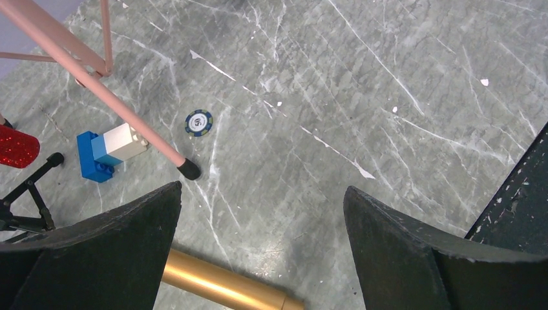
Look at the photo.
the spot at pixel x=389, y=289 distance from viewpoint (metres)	0.090
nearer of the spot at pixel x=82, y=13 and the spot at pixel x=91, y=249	spot at pixel x=91, y=249
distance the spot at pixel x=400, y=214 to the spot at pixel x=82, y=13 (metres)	0.633
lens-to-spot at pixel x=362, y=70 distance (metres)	0.360
